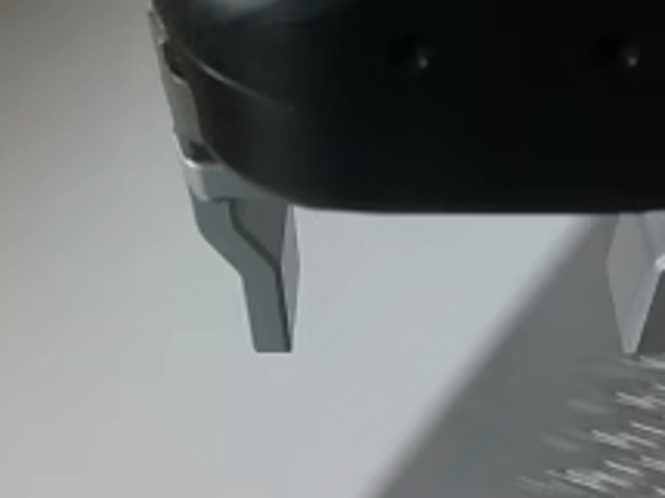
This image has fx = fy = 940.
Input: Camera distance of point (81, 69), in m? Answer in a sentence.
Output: Relative to the camera, point (81, 69) sits at a depth of 0.536 metres.
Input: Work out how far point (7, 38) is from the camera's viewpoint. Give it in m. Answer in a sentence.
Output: Point (7, 38) has a depth from the camera of 0.564 metres.
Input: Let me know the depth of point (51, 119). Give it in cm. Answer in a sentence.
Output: Along the camera's viewing axis, point (51, 119) is 51.2 centimetres out.
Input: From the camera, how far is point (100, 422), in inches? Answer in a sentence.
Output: The estimated depth of point (100, 422) from the camera is 15.2 inches.
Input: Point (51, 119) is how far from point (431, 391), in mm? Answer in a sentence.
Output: Point (431, 391) and point (51, 119) are 265 millimetres apart.
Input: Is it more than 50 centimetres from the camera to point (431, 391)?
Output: No.
